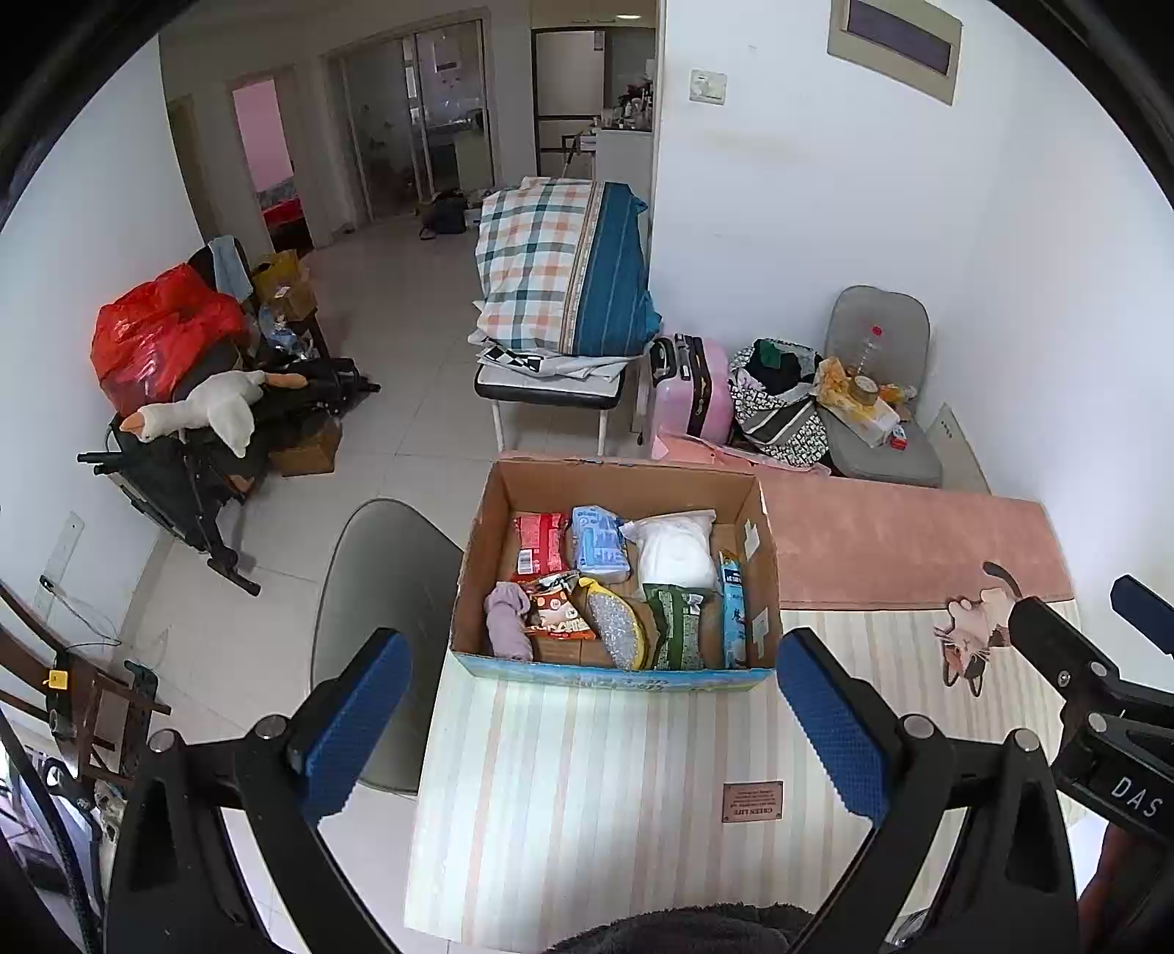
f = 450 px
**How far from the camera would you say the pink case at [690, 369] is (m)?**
The camera is 1.224 m from the pink case at [690, 369].

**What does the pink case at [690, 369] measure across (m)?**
Around 0.215 m, I'd say.

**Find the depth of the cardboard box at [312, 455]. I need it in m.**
Somewhere near 1.598 m.

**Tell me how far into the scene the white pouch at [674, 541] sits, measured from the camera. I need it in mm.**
Close to 553 mm.

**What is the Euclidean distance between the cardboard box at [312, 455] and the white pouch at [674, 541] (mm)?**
1649 mm

